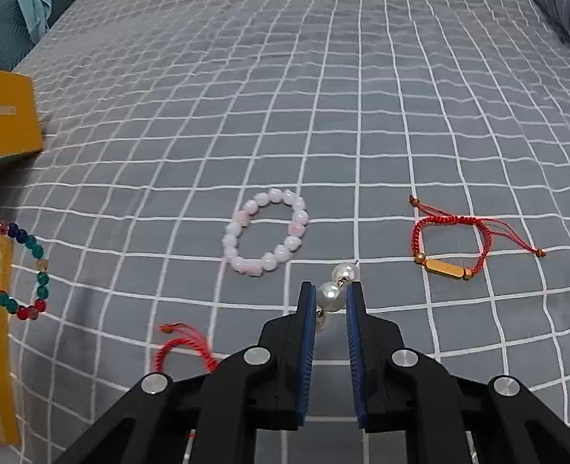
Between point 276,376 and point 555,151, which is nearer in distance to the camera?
point 276,376

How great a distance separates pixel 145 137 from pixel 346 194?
0.250 m

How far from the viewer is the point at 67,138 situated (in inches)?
15.50

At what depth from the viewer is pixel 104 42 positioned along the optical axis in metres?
0.602

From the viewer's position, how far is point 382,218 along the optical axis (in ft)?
0.834

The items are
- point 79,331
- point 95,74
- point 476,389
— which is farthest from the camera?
point 95,74

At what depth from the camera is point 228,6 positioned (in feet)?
1.919

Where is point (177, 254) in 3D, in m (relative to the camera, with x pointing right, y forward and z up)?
(-0.088, 0.259, -0.019)

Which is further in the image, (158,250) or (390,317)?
(158,250)

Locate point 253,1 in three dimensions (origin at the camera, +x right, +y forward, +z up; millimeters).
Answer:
(-86, 580, 485)

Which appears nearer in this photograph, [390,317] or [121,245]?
[390,317]

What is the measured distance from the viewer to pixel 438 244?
23.3cm

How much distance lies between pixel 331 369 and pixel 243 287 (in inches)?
3.35

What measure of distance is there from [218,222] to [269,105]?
167mm

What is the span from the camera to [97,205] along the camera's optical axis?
0.305 m

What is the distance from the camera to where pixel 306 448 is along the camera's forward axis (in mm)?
172

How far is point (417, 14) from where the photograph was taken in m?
0.490

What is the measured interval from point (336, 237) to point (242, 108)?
0.207m

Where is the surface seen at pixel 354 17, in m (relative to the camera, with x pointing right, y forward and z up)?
(0.113, 0.492, 0.384)

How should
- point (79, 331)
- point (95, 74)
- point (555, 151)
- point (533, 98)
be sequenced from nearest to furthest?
point (79, 331) → point (555, 151) → point (533, 98) → point (95, 74)

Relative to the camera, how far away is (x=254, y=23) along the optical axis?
510 millimetres

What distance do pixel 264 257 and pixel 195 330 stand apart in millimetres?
73

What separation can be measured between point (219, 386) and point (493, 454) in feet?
0.196
